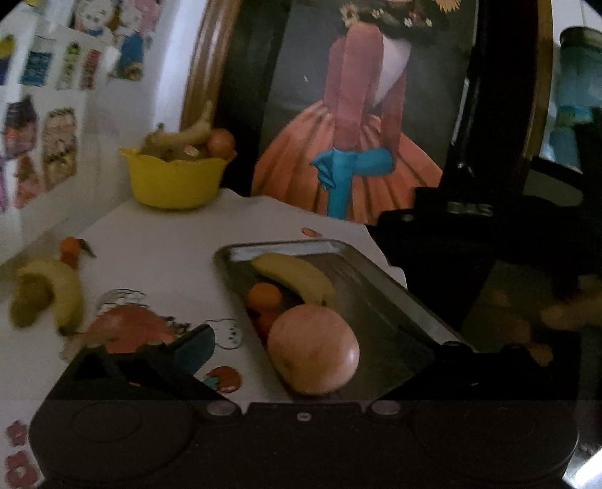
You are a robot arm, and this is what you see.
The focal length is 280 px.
The depth of the framed painting at pixel (x=354, y=113) is 0.736m.
From the lens, the metal tray at pixel (x=380, y=286) is about 0.356m away.
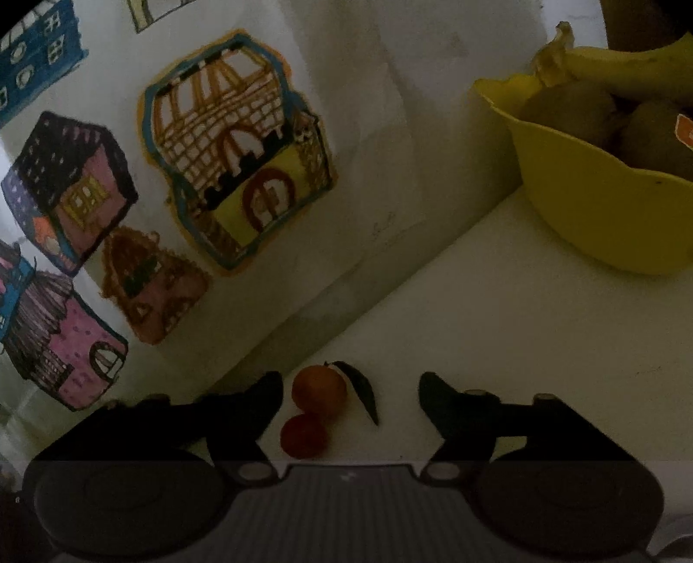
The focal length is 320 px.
The depth of the yellow bowl at pixel (x=598, y=217) is 0.127m.
From the lens, the dark leaf at pixel (x=362, y=388) is about 0.160m away.
